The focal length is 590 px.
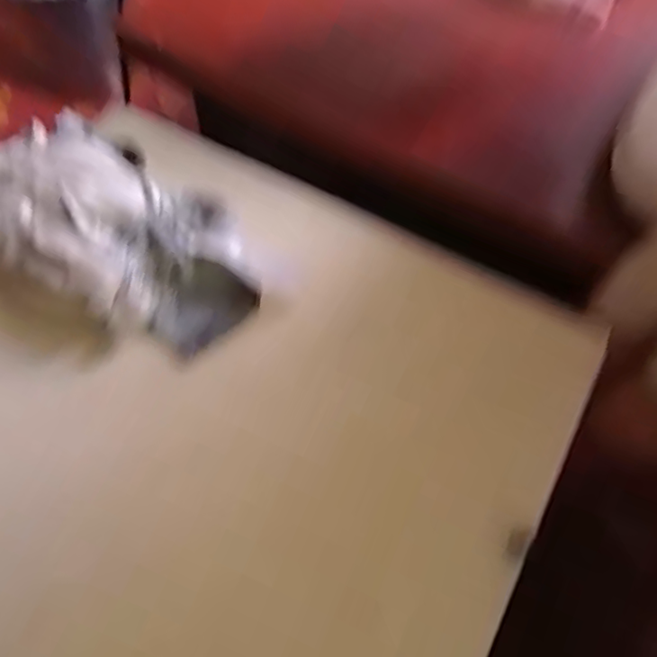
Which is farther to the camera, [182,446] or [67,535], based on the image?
[182,446]

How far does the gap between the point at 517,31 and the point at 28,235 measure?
32.0 cm

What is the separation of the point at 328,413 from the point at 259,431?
2.14 inches

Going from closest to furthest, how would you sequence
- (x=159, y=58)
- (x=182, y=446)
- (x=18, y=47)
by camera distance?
(x=182, y=446) → (x=159, y=58) → (x=18, y=47)

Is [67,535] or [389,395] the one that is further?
[389,395]

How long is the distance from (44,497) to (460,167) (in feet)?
1.366

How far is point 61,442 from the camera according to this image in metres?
0.343

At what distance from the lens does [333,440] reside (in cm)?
43.7

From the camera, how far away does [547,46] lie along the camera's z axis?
0.382m

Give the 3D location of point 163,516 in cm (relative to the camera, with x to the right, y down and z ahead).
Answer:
(-11.8, 13.4, 41.1)

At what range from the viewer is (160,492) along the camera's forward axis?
0.402m

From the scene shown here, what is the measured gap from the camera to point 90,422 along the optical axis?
1.151ft

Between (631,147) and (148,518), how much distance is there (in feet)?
1.306

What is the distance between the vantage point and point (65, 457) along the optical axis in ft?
1.123

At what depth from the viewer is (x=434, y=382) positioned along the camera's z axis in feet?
1.358

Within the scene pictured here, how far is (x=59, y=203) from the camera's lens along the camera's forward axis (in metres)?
0.345

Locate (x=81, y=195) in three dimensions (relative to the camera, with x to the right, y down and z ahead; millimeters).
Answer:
(-146, -78, 345)

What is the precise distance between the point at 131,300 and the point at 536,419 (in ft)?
0.885

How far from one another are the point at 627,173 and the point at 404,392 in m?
0.196

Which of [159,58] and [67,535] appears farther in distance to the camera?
[159,58]

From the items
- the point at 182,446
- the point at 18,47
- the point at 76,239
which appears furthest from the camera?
the point at 18,47

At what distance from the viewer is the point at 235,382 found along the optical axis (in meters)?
0.411

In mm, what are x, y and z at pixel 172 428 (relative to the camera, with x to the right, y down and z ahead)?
(-105, 68, 389)
